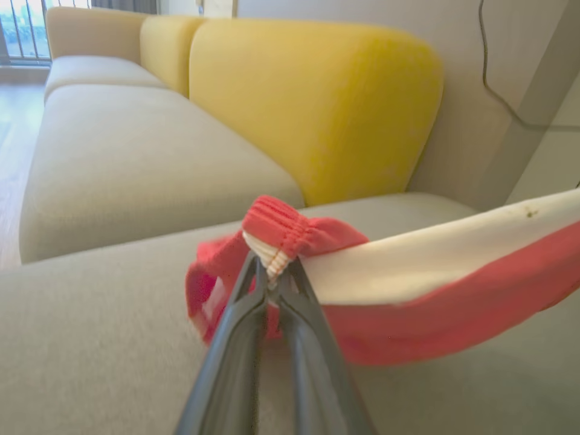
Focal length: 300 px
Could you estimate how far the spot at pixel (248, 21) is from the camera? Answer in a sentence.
Measured from the camera, the spot at pixel (248, 21) is 103.7cm away.

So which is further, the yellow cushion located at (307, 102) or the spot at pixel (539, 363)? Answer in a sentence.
Comparing how far the yellow cushion located at (307, 102) and the spot at pixel (539, 363) are from the camera, the farther is the yellow cushion located at (307, 102).

